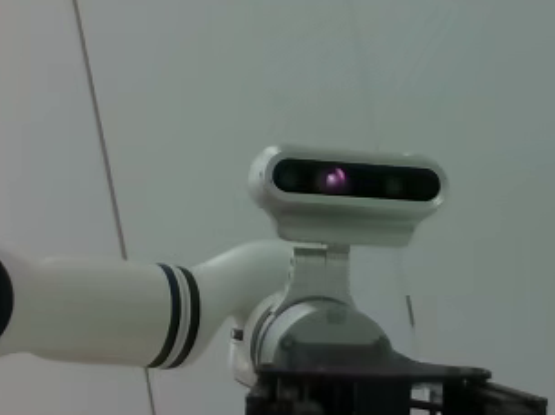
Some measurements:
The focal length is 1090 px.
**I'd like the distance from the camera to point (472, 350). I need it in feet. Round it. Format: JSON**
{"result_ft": 5}

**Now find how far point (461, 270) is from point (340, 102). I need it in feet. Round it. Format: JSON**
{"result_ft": 1}

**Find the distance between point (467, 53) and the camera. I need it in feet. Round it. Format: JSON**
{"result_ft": 5}

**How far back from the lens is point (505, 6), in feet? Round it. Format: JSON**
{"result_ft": 5}

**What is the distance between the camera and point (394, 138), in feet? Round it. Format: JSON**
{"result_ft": 5}

